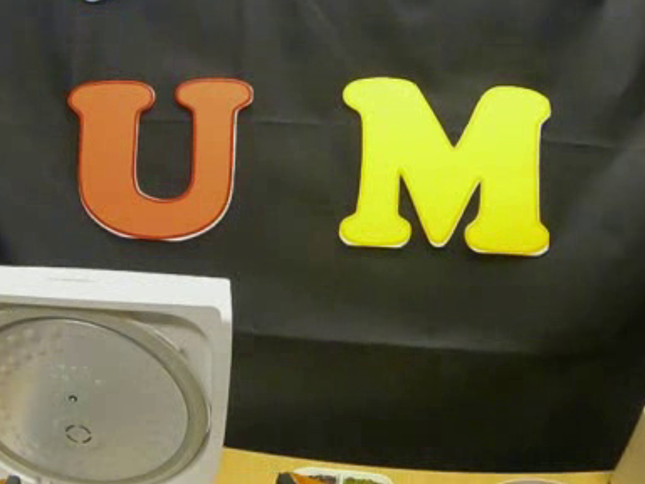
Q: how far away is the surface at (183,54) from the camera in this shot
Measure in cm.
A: approx. 78.7 centimeters
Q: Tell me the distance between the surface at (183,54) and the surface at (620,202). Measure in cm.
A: approx. 76.4 centimeters
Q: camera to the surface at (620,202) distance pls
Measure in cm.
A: approx. 79.5 centimeters
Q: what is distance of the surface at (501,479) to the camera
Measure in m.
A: approx. 0.663 meters
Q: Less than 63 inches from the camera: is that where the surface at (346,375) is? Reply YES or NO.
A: YES
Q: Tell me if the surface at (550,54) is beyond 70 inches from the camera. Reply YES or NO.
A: NO
